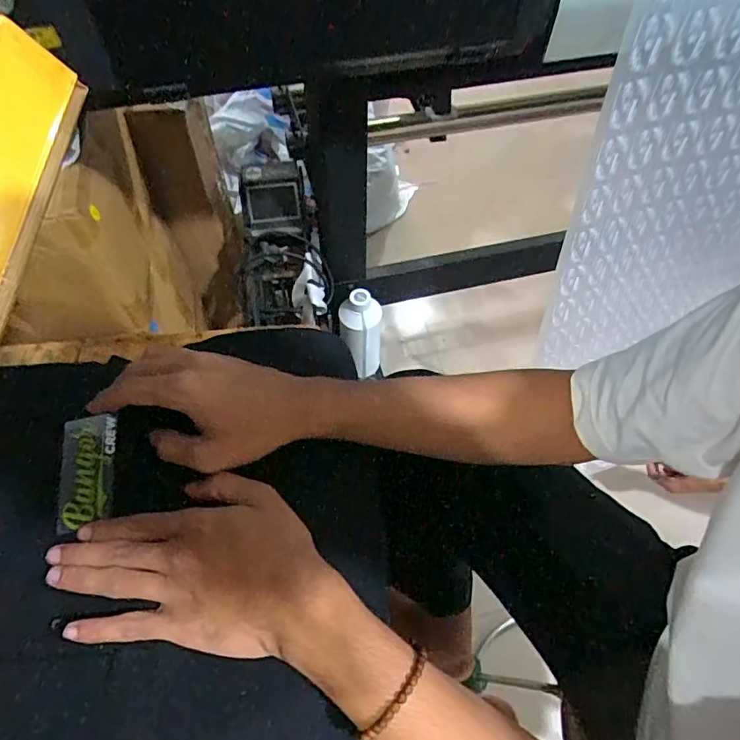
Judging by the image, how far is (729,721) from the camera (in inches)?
14.34

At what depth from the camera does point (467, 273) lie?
1.082 metres

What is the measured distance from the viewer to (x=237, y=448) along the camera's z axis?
14.10 inches

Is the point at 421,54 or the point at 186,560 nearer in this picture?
the point at 186,560

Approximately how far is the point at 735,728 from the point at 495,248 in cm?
86.7

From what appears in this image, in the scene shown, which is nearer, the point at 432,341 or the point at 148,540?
the point at 148,540

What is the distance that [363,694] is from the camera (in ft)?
0.933

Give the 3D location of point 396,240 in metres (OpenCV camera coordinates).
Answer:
(0.085, -0.414, 1.644)

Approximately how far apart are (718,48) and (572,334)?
18.10 inches

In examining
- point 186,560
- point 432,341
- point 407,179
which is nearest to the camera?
point 186,560

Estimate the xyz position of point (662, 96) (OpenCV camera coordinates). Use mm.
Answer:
(354, -331, 623)

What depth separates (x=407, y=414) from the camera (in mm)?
391

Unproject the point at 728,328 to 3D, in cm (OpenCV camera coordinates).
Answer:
(21.8, -2.5, 31.2)

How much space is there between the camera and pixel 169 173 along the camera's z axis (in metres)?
0.969

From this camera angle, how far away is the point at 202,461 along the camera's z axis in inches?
14.03

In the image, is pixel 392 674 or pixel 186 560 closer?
pixel 392 674

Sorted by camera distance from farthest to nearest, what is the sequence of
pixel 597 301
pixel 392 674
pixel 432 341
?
pixel 432 341 → pixel 597 301 → pixel 392 674

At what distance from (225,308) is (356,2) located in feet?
2.953

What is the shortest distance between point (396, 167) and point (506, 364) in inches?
26.27

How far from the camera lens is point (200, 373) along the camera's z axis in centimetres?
35.7

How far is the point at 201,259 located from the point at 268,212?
210 millimetres

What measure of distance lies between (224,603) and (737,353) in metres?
0.342

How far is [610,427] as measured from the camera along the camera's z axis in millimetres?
383
